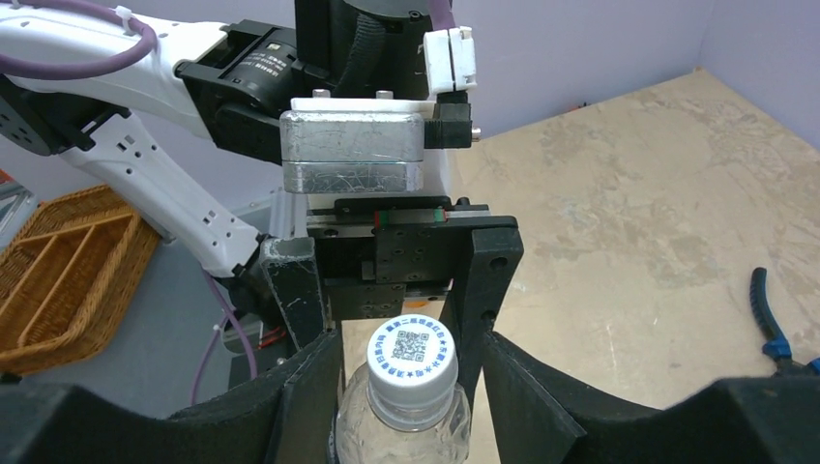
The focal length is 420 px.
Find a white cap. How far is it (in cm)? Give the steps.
Location: (411, 347)
Opposite edges: (412, 314), (412, 428)
Size in the image = 428 - 314 = 114 px
Physical size: about 3.8 cm
Distance from the camera = focal length * physical size / size in the image = 420 * 3.8 / 114 = 14.0 cm
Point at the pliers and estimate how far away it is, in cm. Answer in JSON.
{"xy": [776, 347], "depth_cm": 41.4}
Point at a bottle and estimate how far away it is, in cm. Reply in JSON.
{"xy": [402, 420], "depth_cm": 14.0}
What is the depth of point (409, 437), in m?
0.147
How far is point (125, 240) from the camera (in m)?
0.734
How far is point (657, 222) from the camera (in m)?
0.565
